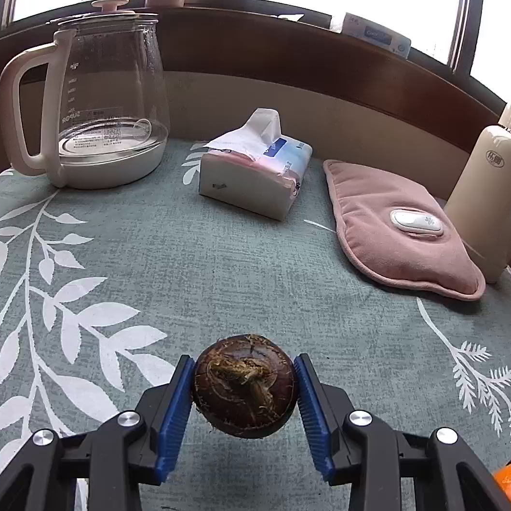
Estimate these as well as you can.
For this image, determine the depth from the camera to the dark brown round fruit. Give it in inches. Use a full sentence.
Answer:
The camera is 4.0 in from the dark brown round fruit.
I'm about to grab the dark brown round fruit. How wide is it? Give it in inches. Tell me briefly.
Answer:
That'd be about 1.6 in.
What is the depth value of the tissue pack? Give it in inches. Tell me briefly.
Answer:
That's 10.0 in.
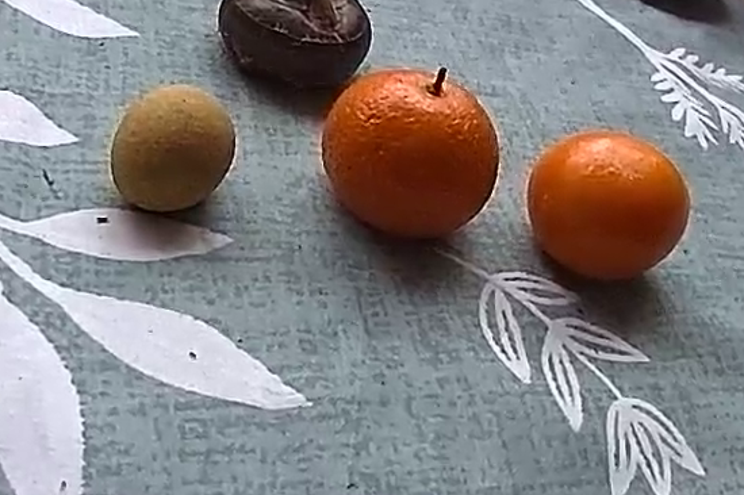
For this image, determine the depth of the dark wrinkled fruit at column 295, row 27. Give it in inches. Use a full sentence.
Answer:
The camera is 8.1 in from the dark wrinkled fruit at column 295, row 27.
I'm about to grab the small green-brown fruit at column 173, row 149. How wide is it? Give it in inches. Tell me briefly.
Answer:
That'd be about 1.0 in.
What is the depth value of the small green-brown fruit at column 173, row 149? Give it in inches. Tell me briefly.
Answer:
That's 6.5 in.
